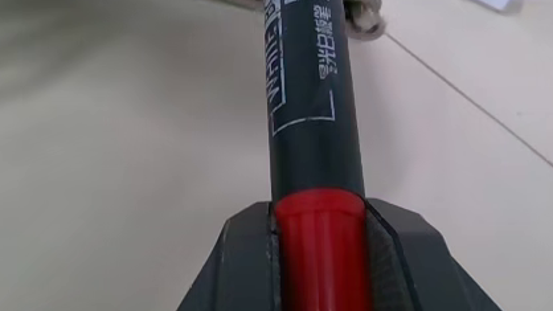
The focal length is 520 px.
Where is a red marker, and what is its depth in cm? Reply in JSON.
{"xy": [316, 158], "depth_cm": 9.4}
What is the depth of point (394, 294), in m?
0.071
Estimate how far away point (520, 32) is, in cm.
37.5
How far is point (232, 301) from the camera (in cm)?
6.6
